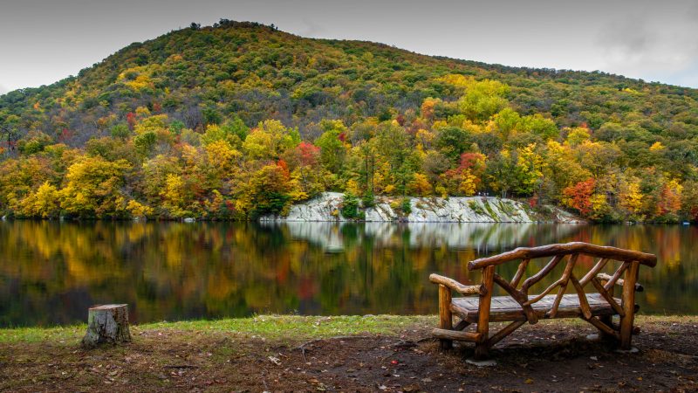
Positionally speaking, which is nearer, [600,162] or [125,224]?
[125,224]

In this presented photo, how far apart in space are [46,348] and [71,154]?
270ft

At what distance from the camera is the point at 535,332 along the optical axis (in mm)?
9055

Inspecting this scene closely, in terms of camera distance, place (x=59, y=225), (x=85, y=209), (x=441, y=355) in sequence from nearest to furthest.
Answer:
1. (x=441, y=355)
2. (x=59, y=225)
3. (x=85, y=209)

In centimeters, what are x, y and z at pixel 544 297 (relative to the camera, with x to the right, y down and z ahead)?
(321, 165, 767)

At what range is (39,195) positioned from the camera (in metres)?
71.1

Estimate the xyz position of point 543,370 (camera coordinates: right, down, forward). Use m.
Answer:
(2.86, 2.57, 6.91)

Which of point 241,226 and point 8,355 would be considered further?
point 241,226

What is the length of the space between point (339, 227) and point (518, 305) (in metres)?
52.2

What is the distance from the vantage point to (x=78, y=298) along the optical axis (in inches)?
749

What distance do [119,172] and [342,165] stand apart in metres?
35.2

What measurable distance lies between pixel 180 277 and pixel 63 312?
751cm

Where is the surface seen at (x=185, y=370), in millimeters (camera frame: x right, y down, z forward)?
(-2319, 2467, 6645)

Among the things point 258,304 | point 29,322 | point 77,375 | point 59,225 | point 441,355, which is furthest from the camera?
point 59,225

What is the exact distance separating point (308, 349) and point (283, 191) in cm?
6476

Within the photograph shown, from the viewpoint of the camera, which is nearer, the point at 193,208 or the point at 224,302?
the point at 224,302

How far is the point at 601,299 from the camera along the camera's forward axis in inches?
305

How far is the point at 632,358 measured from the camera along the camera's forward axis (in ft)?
24.3

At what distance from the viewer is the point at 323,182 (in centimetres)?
7588

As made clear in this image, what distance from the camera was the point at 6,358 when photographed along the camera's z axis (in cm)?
696

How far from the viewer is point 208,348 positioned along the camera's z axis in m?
7.79

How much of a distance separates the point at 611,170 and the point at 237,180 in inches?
2383

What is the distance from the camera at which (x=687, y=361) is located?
725cm
